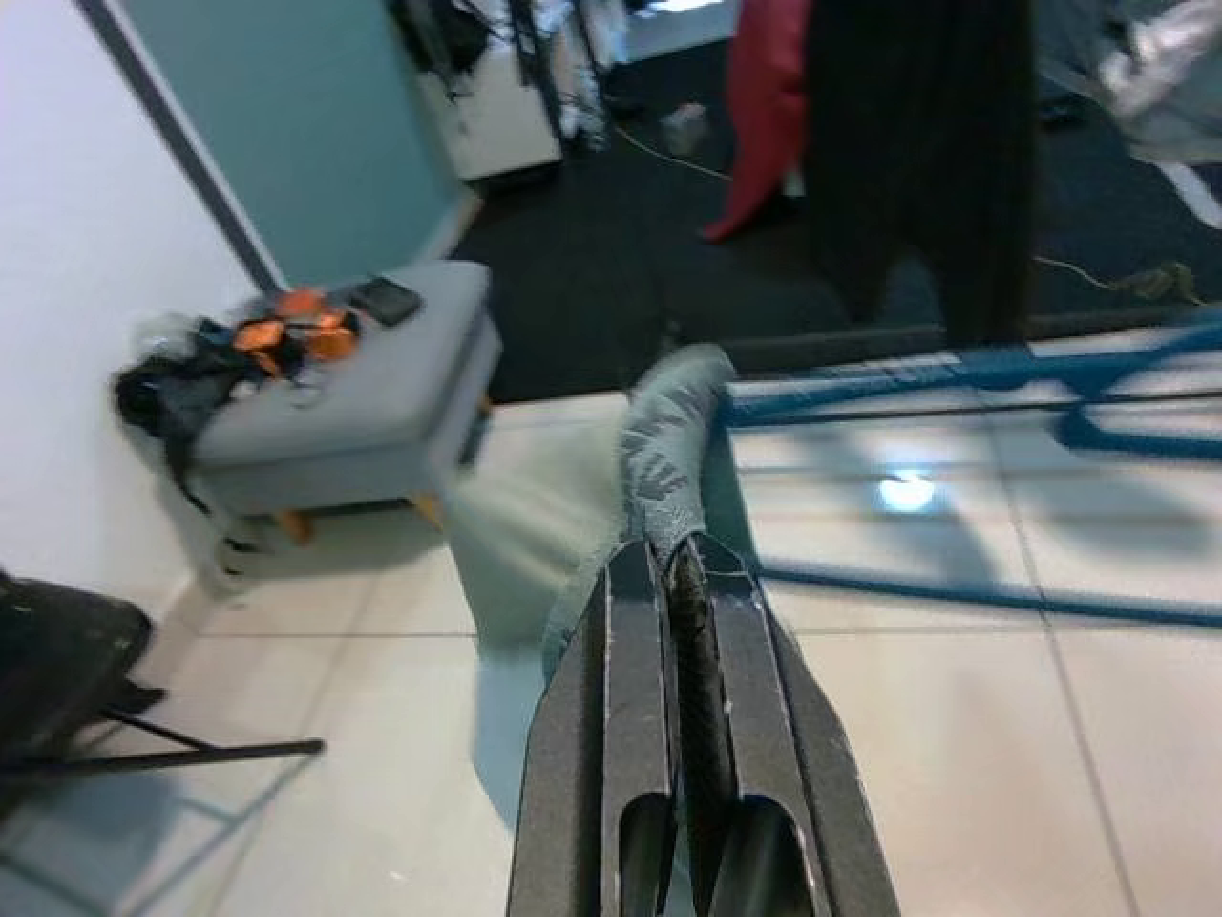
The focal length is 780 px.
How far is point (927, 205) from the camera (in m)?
0.917
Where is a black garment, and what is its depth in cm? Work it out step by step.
Location: (919, 86)
Endpoints: (806, 173), (1032, 173)
Size in the image = 1032 − 806 = 226 px
Physical size ≈ 26.2 cm
Depth = focal length × physical size / size in the image = 780 × 26.2 / 226 = 90.4 cm
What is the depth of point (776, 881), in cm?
6.5
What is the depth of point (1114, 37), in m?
0.859
